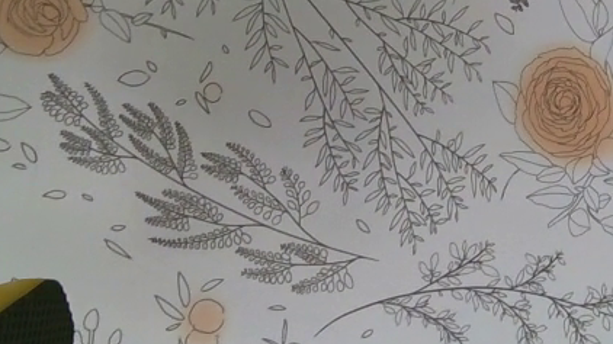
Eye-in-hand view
The forward offset of the paper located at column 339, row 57 from the gripper's fingertips along the gripper's axis is ten centimetres.
